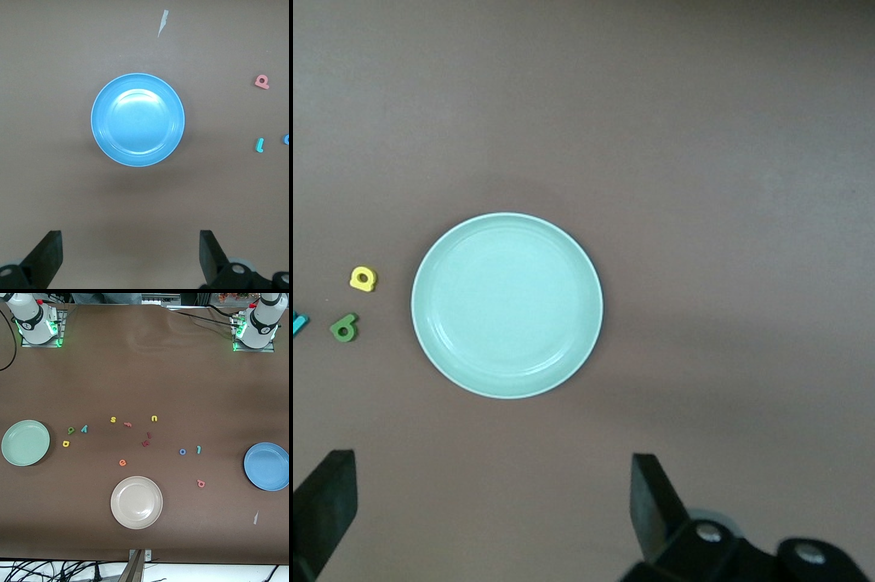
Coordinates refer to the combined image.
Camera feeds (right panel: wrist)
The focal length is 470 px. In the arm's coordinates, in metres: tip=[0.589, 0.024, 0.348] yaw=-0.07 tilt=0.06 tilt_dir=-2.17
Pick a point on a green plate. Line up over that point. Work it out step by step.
Green plate: pixel (508, 304)
Spot straight below the gripper: (526, 293)
Error right in the picture ≈ -0.019 m
Error up in the picture ≈ -0.012 m
Picture right, in the arm's axes = (cos(yaw), sin(yaw)) = (cos(-0.07), sin(-0.07)) = (0.998, -0.070)
Picture up, in the arm's axes = (-sin(yaw), cos(yaw)) = (0.070, 0.998)
Move = error right · picture right + error up · picture up = -0.019 · (0.998, -0.070) + (-0.012) · (0.070, 0.998) = (-0.020, -0.011) m
Target = tip + move = (0.589, 0.024) + (-0.020, -0.011) = (0.569, 0.013) m
Distance to move = √((-0.020)² + (-0.011)²) = 0.023 m
Already lined up (within 0.02 m)? 0.023 ≥ 0.02, so no
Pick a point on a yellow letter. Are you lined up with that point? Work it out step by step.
Yellow letter: pixel (362, 278)
Spot straight below the gripper: (526, 293)
Error right in the picture ≈ -0.178 m
Error up in the picture ≈ 0.019 m
Picture right, in the arm's axes = (cos(yaw), sin(yaw)) = (cos(-0.07), sin(-0.07)) = (0.998, -0.070)
Picture up, in the arm's axes = (-sin(yaw), cos(yaw)) = (0.070, 0.998)
Move = error right · picture right + error up · picture up = -0.178 · (0.998, -0.070) + 0.019 · (0.070, 0.998) = (-0.176, 0.031) m
Target = tip + move = (0.589, 0.024) + (-0.176, 0.031) = (0.413, 0.055) m
Distance to move = √((-0.176)² + 0.031²) = 0.179 m
Lined up (within 0.02 m)? 0.179 ≥ 0.02, so no
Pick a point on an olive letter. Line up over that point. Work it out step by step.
Olive letter: pixel (345, 327)
Spot straight below the gripper: (526, 293)
Error right in the picture ≈ -0.200 m
Error up in the picture ≈ -0.036 m
Picture right, in the arm's axes = (cos(yaw), sin(yaw)) = (cos(-0.07), sin(-0.07)) = (0.998, -0.070)
Picture up, in the arm's axes = (-sin(yaw), cos(yaw)) = (0.070, 0.998)
Move = error right · picture right + error up · picture up = -0.200 · (0.998, -0.070) + (-0.036) · (0.070, 0.998) = (-0.202, -0.022) m
Target = tip + move = (0.589, 0.024) + (-0.202, -0.022) = (0.387, 0.002) m
Distance to move = √((-0.202)² + (-0.022)²) = 0.203 m
Already lined up (within 0.02 m)? 0.203 ≥ 0.02, so no
